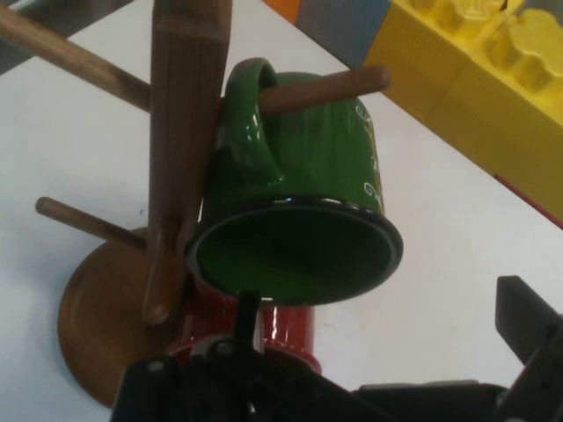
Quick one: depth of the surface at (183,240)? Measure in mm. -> Depth: 236 millimetres.
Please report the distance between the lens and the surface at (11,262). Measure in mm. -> Maybe 416 millimetres.
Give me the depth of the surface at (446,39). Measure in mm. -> Looks like 872 millimetres.
